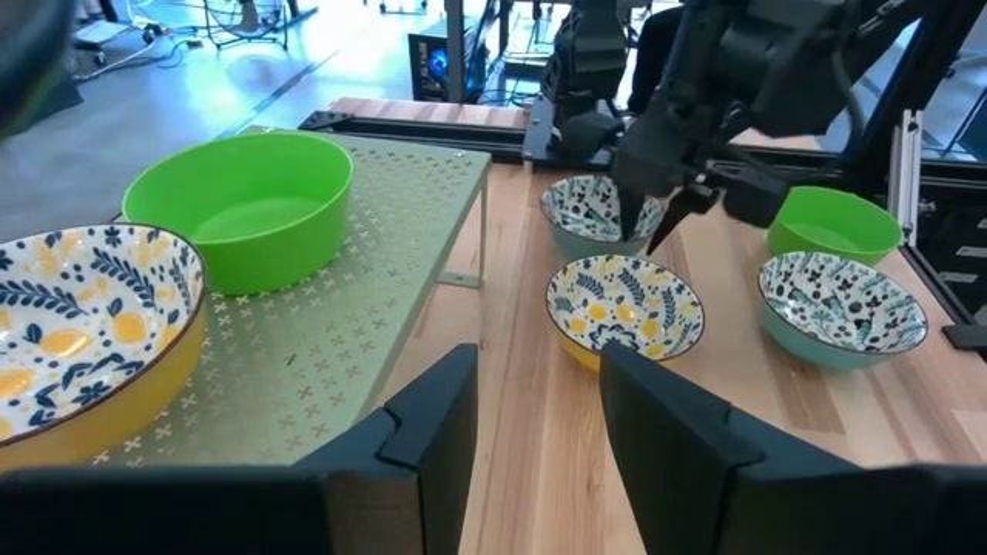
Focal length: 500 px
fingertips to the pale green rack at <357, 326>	16.7cm.
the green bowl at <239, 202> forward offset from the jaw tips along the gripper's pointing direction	22.2cm.
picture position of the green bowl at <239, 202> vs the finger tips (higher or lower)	Higher.
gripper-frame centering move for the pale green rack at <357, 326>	8.2cm left, 5.3cm down.
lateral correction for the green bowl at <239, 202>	Left.
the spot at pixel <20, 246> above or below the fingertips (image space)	Above.
